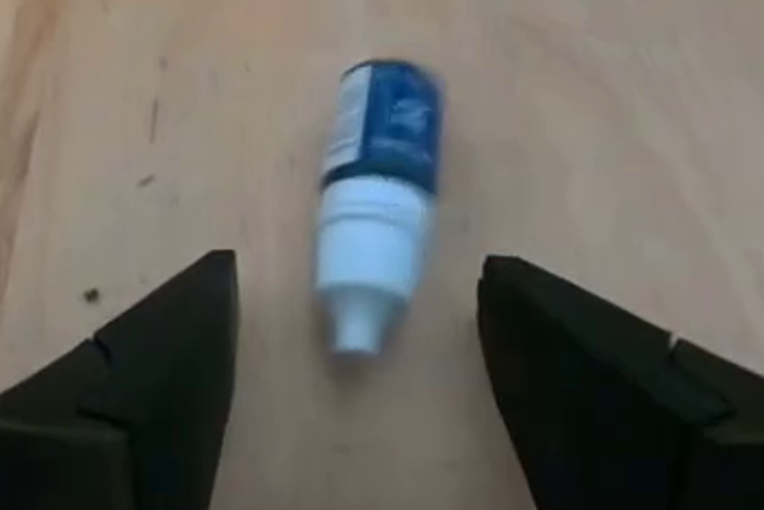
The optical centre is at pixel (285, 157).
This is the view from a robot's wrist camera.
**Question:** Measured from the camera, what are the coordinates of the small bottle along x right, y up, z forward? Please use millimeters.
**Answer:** [12, -6, 105]

